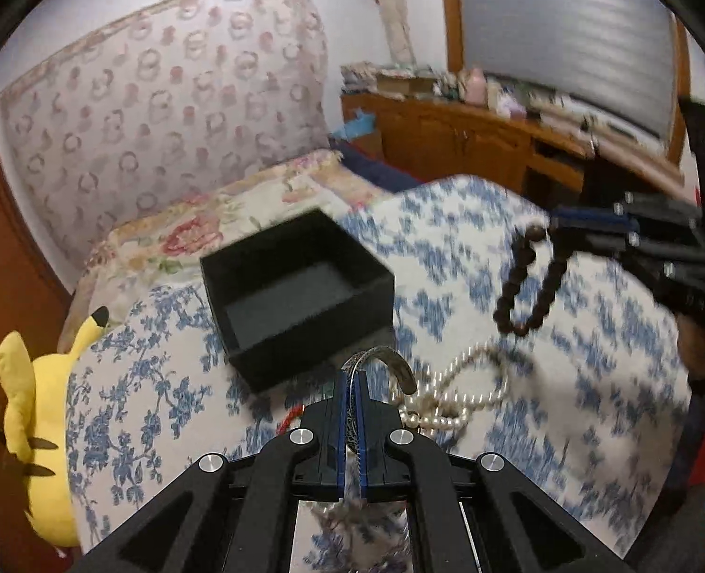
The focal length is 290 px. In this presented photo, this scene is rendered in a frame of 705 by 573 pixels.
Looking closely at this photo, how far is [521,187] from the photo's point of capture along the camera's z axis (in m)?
1.162

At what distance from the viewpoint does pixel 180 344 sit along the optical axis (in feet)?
0.812

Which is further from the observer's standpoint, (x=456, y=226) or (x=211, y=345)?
(x=456, y=226)

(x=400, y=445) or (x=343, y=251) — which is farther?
(x=343, y=251)

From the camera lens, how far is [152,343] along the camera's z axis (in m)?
0.250

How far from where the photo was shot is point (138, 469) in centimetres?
15.5

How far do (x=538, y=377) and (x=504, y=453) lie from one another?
7.2 cm

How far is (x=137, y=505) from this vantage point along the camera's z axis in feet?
0.429

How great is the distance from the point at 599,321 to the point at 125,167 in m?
2.230

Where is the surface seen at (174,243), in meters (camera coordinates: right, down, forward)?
(-0.672, -0.174, 0.952)

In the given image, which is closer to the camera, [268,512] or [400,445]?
[268,512]

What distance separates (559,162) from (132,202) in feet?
8.052

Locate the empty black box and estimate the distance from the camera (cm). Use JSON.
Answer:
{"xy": [299, 288], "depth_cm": 28.9}

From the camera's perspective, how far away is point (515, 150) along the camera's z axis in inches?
43.16

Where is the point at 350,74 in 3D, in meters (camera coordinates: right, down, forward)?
(-0.010, -1.638, 1.809)

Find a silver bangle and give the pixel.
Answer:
(383, 359)

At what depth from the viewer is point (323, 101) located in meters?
1.926

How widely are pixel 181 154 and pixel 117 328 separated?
1815 mm

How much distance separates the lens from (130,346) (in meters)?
0.250
